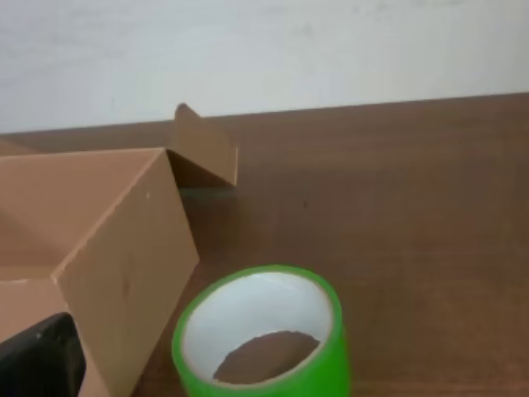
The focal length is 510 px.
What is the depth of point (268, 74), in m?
0.62
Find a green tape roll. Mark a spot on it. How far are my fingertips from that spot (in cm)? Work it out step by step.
Where the fingertips would meet: at (332, 340), depth ≈ 9.5 cm
Green tape roll: at (273, 298), depth ≈ 30.5 cm
Ahead = object depth − fingertip depth = 30.5 − 9.5 = 21.0 cm
Right of the fingertips ≈ -3.6 cm
Down from the fingertips ≈ 5.2 cm
Total distance = √(ahead² + right² + down²) = √(21.0² + (-3.6)² + 5.2²) = 21.9 cm
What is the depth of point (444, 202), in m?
0.42
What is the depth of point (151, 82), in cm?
64.0
